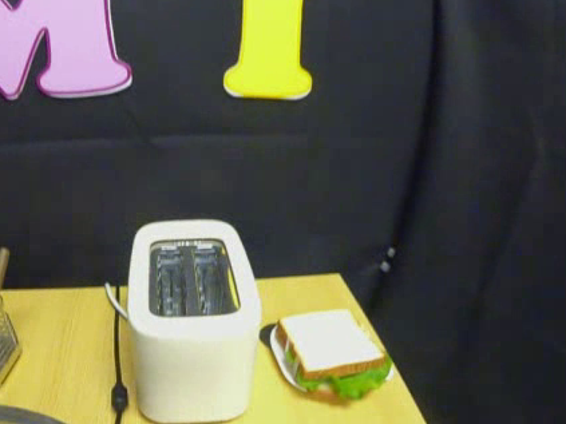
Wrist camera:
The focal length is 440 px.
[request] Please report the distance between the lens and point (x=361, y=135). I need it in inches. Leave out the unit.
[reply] 33.1
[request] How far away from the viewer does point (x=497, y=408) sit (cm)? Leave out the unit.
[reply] 74.3
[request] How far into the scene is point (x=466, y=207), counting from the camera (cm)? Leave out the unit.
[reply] 83.5
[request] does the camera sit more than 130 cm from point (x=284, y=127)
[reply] Nope.
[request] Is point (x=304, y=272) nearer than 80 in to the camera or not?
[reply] Yep.
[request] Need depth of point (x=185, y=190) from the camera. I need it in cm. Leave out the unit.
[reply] 76.1
